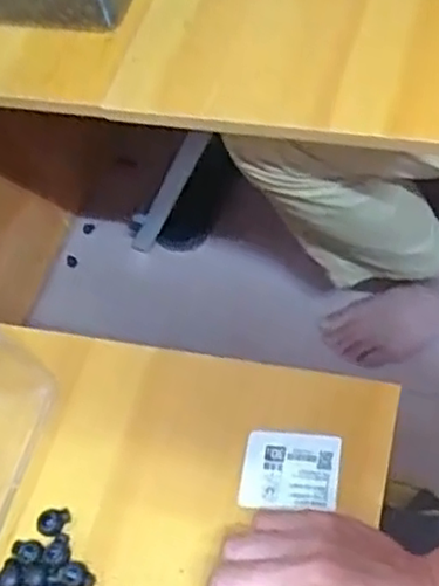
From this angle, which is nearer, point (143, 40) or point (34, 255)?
point (143, 40)

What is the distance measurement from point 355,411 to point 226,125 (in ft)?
0.939

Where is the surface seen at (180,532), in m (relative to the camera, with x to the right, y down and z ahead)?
(-0.022, 0.144, 0.489)

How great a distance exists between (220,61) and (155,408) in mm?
337

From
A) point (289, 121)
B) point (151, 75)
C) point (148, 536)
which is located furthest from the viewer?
point (151, 75)

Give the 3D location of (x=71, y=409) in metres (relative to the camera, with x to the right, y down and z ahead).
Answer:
(-0.096, 0.077, 0.540)

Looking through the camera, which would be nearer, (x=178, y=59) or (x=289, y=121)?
(x=289, y=121)

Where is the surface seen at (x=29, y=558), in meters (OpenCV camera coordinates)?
(-0.110, 0.156, 0.486)

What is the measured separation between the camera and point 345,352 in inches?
42.75

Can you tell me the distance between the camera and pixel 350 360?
108.5 cm

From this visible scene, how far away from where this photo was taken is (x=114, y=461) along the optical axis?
51.8cm

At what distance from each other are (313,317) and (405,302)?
0.131 meters

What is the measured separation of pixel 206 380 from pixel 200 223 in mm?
709

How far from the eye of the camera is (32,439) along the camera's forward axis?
536mm

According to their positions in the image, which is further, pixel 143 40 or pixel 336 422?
pixel 143 40

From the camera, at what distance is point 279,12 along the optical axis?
72.0 cm

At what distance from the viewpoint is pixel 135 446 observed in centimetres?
52.1

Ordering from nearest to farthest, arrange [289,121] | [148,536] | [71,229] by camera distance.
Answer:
[148,536] → [289,121] → [71,229]

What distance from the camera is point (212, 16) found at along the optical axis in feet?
2.396

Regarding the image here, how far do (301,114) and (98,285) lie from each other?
624 mm

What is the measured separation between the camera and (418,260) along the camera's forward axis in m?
0.891

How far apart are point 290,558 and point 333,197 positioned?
43.9 cm

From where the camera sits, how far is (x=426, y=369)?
1.048 metres
